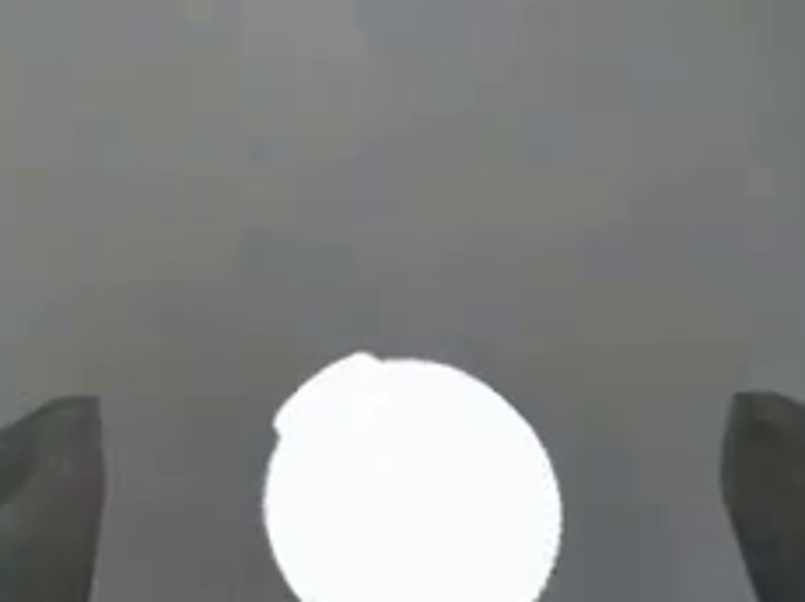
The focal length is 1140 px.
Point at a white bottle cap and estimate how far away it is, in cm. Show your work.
Location: (411, 505)
Edges: (263, 483), (563, 536)
Size in pixels = √((563 − 263)² + (536 − 483)²) = 305 px
Physical size ≈ 2.9 cm
Depth = focal length × physical size / size in pixels = 1140 × 2.9 / 305 = 10.8 cm
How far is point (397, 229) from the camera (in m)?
0.170
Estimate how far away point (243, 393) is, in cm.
16.7
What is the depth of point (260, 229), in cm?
16.9
